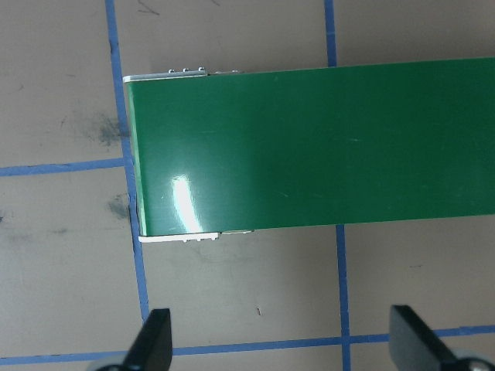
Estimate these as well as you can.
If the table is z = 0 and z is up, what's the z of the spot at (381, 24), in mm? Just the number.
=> 0
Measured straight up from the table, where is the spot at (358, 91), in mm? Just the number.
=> 66
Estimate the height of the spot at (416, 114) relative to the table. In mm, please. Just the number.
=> 65
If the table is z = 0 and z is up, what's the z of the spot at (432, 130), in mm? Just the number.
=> 65
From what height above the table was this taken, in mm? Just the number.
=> 417
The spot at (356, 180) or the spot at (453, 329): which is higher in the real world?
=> spot at (356, 180)
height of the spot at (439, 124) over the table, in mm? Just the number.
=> 65
